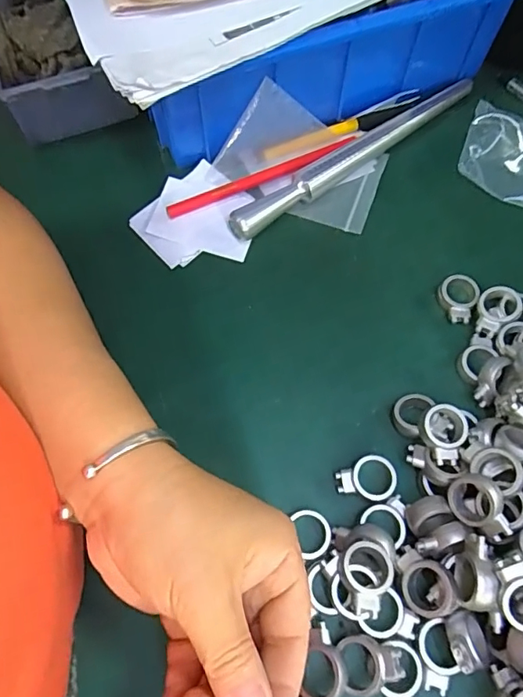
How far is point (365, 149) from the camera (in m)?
0.360
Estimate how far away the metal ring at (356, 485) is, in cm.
28.3
